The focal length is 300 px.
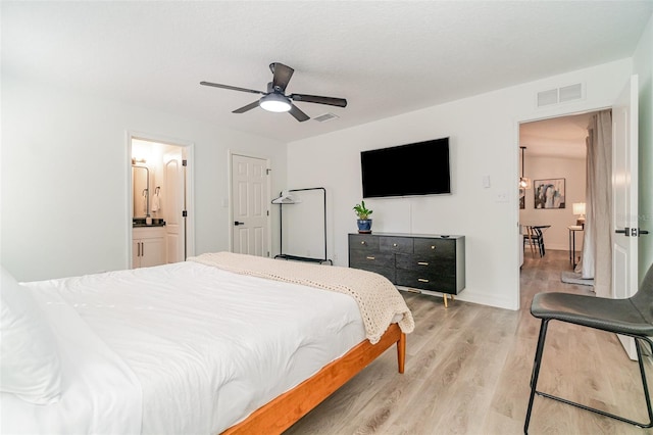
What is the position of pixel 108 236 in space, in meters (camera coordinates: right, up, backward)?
(-2.50, -0.22, -3.43)

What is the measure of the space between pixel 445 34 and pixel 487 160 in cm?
174

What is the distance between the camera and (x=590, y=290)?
3980 mm

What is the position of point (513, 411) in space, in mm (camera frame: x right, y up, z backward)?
(1033, -1067, -1650)

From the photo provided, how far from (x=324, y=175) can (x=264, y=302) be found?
3743 mm

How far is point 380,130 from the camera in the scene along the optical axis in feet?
14.3

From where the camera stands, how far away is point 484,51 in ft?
8.20

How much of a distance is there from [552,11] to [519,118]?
1384 mm

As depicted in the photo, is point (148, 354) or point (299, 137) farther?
point (299, 137)

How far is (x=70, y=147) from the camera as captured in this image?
317 centimetres

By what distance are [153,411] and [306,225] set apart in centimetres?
453

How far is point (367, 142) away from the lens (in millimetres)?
4500

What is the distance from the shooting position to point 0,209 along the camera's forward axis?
2.78 metres

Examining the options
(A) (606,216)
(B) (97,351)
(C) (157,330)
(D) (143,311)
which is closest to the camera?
(B) (97,351)

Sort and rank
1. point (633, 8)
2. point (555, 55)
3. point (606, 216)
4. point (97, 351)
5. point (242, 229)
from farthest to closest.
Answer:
1. point (242, 229)
2. point (606, 216)
3. point (555, 55)
4. point (633, 8)
5. point (97, 351)

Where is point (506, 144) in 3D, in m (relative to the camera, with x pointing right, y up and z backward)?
(2.01, 0.81, -3.33)

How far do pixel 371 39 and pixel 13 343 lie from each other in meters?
2.53

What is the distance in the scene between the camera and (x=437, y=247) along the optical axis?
344 cm

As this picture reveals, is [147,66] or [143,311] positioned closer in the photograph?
[143,311]

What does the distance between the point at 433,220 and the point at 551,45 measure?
212cm

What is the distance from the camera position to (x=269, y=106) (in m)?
2.55

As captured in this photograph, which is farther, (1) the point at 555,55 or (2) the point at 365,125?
(2) the point at 365,125

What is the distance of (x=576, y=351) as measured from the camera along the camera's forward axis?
2.31 metres
